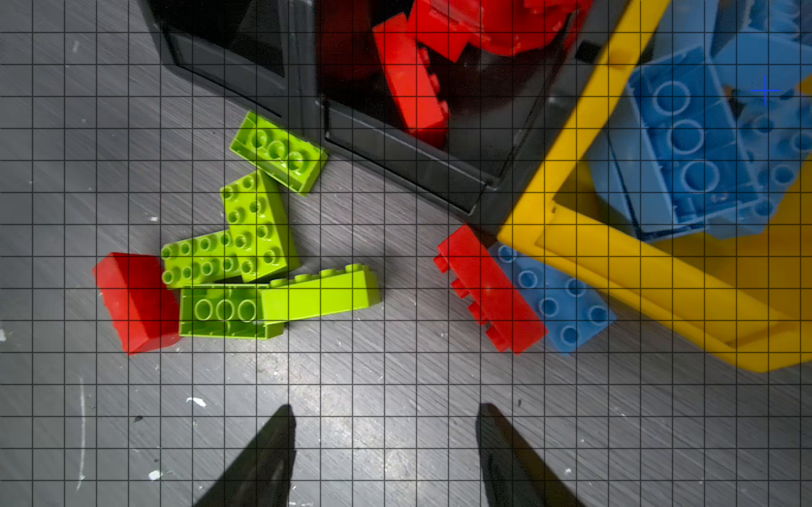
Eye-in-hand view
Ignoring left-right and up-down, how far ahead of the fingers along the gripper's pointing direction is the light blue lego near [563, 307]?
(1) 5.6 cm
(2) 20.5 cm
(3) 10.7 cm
1
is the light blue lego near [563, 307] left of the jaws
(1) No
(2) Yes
1
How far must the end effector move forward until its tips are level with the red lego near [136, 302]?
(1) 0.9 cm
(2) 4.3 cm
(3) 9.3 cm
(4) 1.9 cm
3
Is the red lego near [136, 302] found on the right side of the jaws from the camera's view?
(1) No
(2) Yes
1
